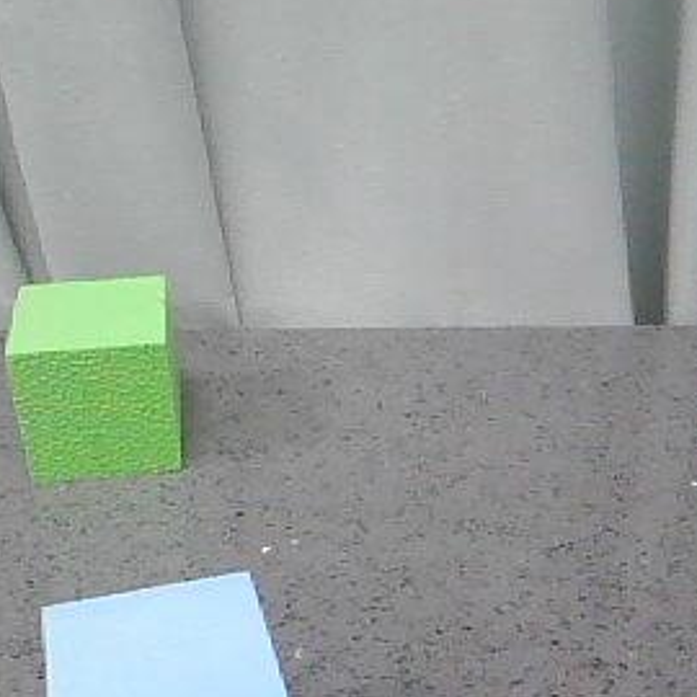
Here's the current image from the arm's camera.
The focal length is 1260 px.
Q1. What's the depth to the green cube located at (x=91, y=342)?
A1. Roughly 49.0 centimetres.

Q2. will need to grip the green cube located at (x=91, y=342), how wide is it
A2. It measures about 6.5 centimetres.

